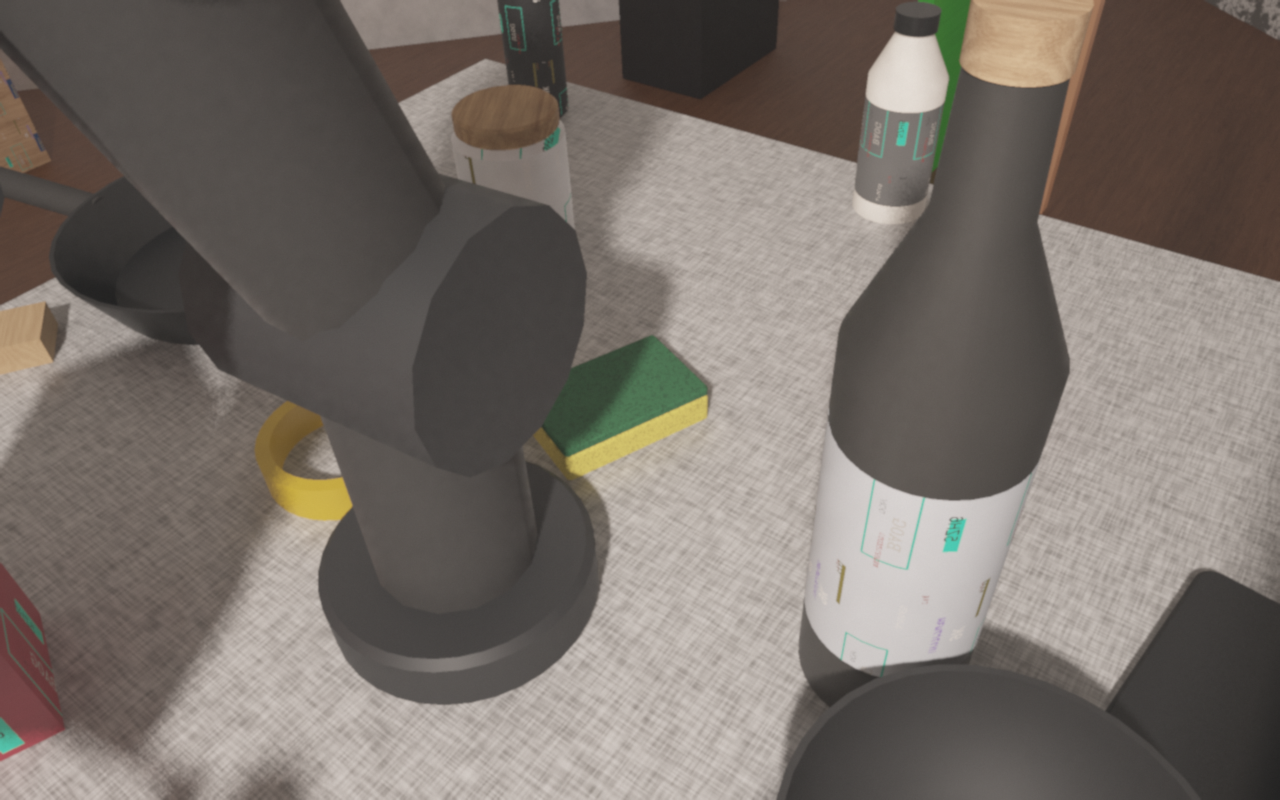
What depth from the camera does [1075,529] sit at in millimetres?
499

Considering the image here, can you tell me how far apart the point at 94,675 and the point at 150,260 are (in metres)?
0.37

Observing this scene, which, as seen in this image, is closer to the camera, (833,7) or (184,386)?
(184,386)

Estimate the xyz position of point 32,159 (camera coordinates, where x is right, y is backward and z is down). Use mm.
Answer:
(-1739, -2728, -688)

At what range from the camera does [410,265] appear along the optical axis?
0.995 feet

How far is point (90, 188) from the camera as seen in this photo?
8.679 feet

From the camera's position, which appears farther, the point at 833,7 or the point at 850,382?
the point at 833,7

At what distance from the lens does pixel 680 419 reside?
55.7 cm

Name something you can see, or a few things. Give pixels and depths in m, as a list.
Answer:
- bottle [946, 375]: 0.293 m

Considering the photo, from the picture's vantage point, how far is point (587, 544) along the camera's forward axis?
460 millimetres

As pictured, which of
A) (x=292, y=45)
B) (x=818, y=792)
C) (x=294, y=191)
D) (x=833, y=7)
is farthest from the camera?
(x=833, y=7)

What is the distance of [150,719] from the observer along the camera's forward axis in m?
0.44

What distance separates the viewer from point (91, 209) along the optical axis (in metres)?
0.71

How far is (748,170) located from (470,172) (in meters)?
0.26

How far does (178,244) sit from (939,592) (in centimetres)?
63.3

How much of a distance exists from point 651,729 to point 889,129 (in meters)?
0.46

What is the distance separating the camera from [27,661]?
1.394 ft

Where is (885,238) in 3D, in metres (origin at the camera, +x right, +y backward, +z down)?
(0.183, -0.712, -0.121)
